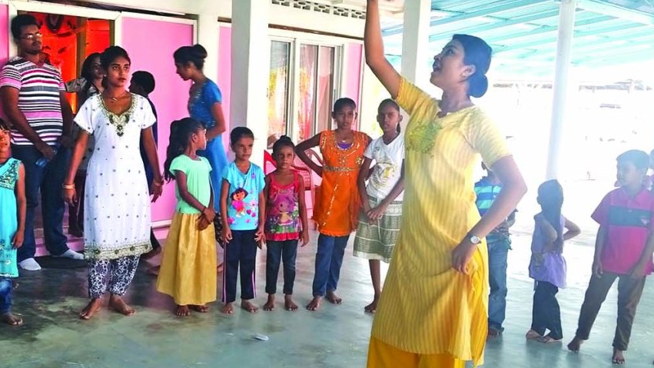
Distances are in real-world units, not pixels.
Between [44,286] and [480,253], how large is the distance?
362cm

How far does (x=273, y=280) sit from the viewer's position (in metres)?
5.30

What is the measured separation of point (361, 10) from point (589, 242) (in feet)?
13.0

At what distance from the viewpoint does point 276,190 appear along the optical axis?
5.21m

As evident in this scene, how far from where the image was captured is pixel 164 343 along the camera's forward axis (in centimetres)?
444

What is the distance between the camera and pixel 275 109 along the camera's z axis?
9144 millimetres

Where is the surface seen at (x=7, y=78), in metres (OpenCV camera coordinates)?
(-2.45, -0.81, 5.80)

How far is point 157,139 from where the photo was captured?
24.0 ft

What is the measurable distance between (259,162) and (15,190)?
292 cm

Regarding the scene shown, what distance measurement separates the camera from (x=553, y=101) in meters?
9.98

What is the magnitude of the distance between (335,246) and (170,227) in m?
1.17

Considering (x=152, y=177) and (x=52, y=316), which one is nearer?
(x=52, y=316)

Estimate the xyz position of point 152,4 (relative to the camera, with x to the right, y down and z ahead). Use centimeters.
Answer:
(-165, -170, 722)

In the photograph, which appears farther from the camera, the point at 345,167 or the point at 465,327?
the point at 345,167

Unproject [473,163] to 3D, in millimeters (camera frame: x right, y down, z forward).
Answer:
(581, -82, 3110)

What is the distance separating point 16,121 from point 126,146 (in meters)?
1.53

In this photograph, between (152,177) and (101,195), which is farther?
(152,177)

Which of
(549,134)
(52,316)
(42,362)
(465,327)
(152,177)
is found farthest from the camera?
(549,134)

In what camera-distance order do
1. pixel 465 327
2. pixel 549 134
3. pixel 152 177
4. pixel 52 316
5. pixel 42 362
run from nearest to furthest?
pixel 465 327, pixel 42 362, pixel 52 316, pixel 152 177, pixel 549 134

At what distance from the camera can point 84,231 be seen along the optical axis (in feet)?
15.3

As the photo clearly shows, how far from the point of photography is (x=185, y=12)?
756 centimetres

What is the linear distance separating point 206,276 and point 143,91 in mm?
1922

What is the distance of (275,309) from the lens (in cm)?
531
